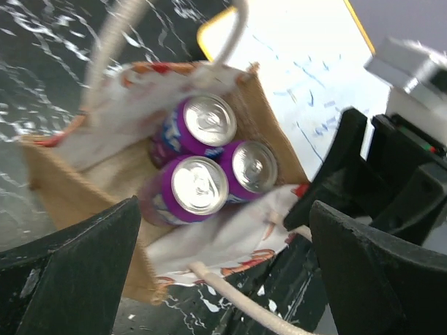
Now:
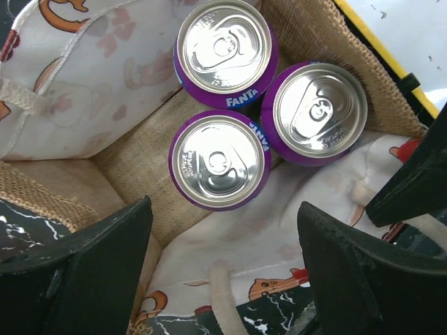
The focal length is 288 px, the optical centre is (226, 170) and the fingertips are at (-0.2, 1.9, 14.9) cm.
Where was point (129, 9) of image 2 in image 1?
[157, 85]
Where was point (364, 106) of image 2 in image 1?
[274, 168]
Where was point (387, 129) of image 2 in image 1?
[287, 181]
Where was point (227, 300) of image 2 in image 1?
[213, 274]
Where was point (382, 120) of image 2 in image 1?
[285, 176]
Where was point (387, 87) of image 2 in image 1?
[291, 157]
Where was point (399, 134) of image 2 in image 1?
[293, 184]
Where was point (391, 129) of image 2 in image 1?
[289, 181]
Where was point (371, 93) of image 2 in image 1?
[280, 161]
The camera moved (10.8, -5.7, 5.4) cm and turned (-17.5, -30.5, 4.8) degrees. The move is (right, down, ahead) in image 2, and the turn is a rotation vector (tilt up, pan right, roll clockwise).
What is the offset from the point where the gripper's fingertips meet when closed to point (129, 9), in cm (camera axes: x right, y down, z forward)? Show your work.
Match in image 1: (157, 85)
Lens distortion: small
Without the rotation = (157, 85) rotated by (17.5, 30.5, -4.8) degrees = (304, -27)
Parallax in x = 304 - 129 = 175 px
Pixels from centre = 304 - 226 = 78 px
Depth = (focal length * move right - pixels from centre * move ahead) / parallax = (288 * 10.8 - 78 * 5.4) / 175 = (3110.4 - 421.2) / 175 = 2689.2 / 175 = 15.4 cm
Right of the camera = (x - centre x) * depth / focal length = (129 - 226) * 15.4 / 288 = -5.2 cm
Down from the camera = (y - centre y) * depth / focal length = (9 - 170) * 15.4 / 288 = -8.6 cm
From the fingertips = (right, down, depth) - fingertips = (-5.2, -8.6, 15.4) - (-0.2, 1.9, 14.9) = (-5.0, -10.5, 0.5) cm
Between the fingers? no
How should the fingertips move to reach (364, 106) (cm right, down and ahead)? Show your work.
Match in image 1: (274, 168)
Lens distortion: small
Without the rotation = (274, 168) rotated by (17.5, 30.5, -4.8) degrees = (474, 46)
Parallax in x = 474 - 364 = 110 px
Pixels from centre = 474 - 226 = 248 px
Depth = (focal length * move right - pixels from centre * move ahead) / parallax = (288 * 10.8 - 248 * 5.4) / 110 = (3110.4 - 1339.2) / 110 = 1771.2 / 110 = 16.1 cm
Right of the camera = (x - centre x) * depth / focal length = (364 - 226) * 16.1 / 288 = 7.7 cm
Down from the camera = (y - centre y) * depth / focal length = (106 - 170) * 16.1 / 288 = -3.6 cm
From the fingertips = (right, down, depth) - fingertips = (7.7, -3.6, 16.1) - (-0.2, 1.9, 14.9) = (7.9, -5.5, 1.2) cm
Between the fingers? no
